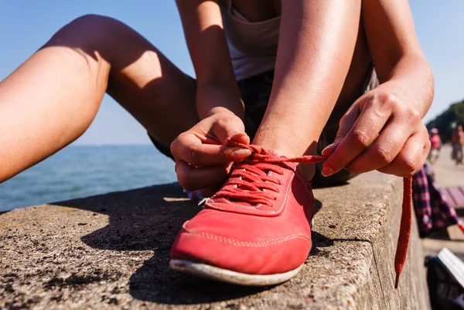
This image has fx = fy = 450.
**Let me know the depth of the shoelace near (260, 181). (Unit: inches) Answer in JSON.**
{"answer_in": 15.1}

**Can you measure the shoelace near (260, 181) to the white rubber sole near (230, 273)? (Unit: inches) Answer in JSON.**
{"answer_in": 3.9}

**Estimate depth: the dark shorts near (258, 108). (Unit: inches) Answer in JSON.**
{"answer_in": 24.8}

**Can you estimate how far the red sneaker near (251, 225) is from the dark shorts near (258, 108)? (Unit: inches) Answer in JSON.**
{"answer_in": 12.4}

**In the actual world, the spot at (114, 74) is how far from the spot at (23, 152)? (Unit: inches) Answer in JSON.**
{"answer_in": 6.7}

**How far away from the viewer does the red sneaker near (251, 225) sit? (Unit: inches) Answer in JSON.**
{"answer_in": 13.4}

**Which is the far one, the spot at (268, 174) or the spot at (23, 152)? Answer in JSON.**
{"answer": "spot at (23, 152)"}

